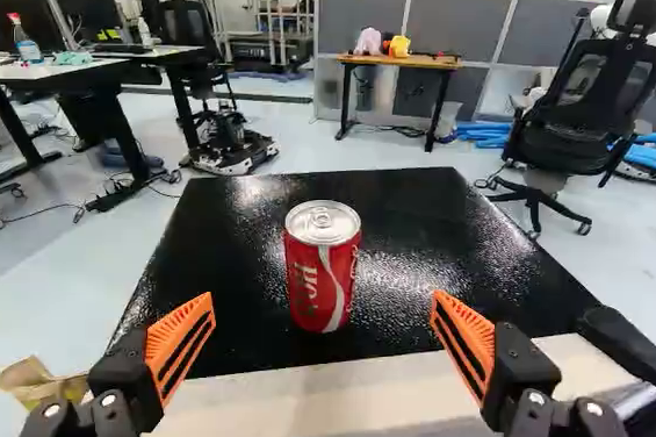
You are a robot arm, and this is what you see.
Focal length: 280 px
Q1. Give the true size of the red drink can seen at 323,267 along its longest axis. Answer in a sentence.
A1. End to end, the red drink can seen at 323,267 spans about 0.4 feet.

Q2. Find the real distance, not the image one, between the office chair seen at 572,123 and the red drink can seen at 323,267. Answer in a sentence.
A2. The real-world distance between the office chair seen at 572,123 and the red drink can seen at 323,267 is approximately 6.0 feet.

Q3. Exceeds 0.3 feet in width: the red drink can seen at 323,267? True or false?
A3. False

